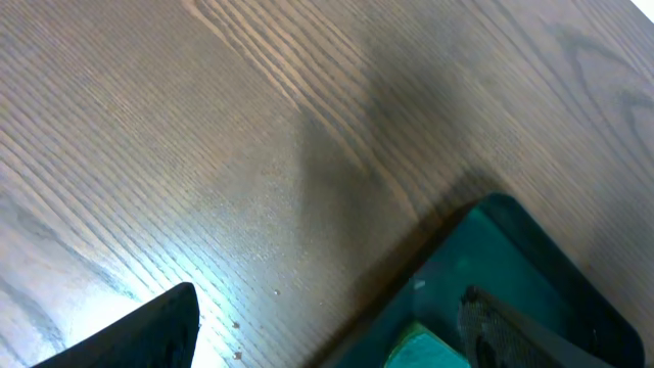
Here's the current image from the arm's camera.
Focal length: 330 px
To reach the small green tray seen at (502, 255), the hand has to go right.
Along where the gripper points, the separation between its tips and the small green tray seen at (502, 255) is 160 mm.
